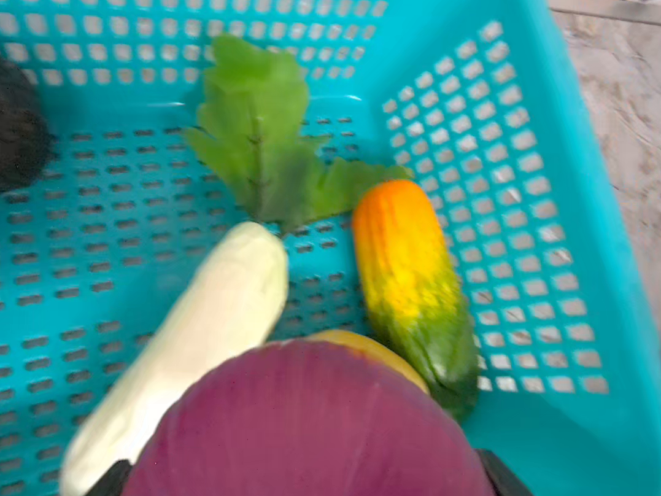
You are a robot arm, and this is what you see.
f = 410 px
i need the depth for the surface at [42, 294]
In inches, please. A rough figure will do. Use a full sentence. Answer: The camera sees the surface at [42, 294] at a depth of 7 inches.
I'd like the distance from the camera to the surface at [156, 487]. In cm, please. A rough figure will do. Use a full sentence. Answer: Looking through the camera, the surface at [156, 487] is about 7 centimeters away.
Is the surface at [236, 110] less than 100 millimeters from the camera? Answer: No.
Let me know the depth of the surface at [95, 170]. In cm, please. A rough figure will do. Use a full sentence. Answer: The estimated depth of the surface at [95, 170] from the camera is 20 centimeters.
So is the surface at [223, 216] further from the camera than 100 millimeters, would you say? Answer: Yes.
